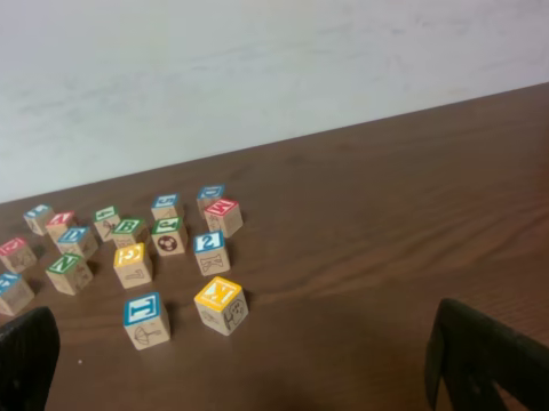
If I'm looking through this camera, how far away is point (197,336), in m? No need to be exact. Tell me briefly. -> In this image, the depth of point (197,336) is roughly 0.30 metres.
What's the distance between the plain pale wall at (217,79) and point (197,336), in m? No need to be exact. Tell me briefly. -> Straight-line distance, the plain pale wall at (217,79) to point (197,336): 0.39 metres.
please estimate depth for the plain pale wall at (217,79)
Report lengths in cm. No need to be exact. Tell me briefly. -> The plain pale wall at (217,79) appears at a camera distance of 56 centimetres.
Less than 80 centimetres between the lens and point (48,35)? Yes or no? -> Yes.
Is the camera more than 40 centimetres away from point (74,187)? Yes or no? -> Yes.
